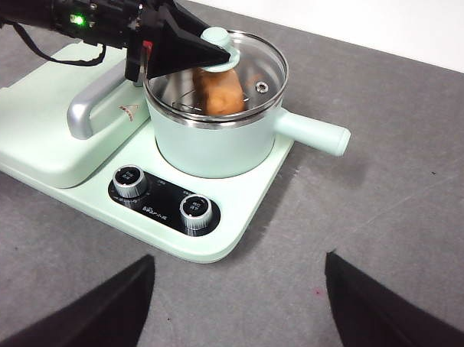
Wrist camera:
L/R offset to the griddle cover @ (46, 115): left 228 millimeters
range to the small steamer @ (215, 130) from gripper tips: 235 millimeters
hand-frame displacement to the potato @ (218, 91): left 23 millimeters, then up 29 millimeters, then forward 281 millimeters
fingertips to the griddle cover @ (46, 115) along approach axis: 306 millimeters
